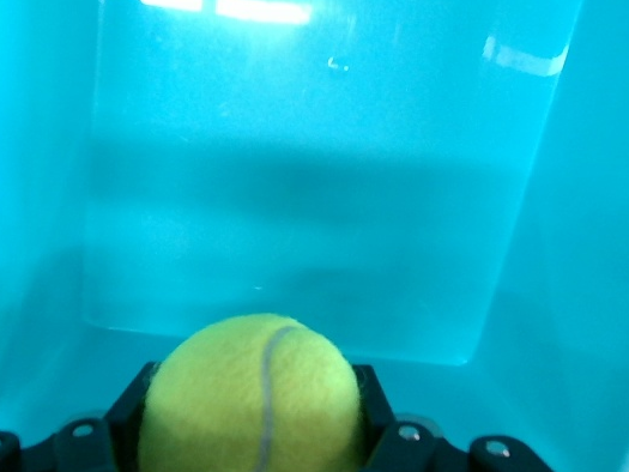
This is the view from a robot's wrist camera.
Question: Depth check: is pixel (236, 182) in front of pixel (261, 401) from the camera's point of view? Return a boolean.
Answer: False

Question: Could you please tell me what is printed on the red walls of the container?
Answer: The container's walls are actually blue rather than red, and I don't see any printing on them.

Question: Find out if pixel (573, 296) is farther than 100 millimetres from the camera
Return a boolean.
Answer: True

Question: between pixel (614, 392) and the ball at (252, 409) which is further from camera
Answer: Pixel (614, 392)

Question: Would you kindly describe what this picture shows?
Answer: The picture shows a fuzzy yellow-green tennis ball between the black fingers of a gripper, with the inside of a shiny blue container behind it.

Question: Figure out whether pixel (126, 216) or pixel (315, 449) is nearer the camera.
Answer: Pixel (315, 449)

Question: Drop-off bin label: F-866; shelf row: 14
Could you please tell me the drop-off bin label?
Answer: The drop-off bin label is F-866.

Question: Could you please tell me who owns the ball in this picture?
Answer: I'm sorry, but the photo doesn't show who owns the ball.

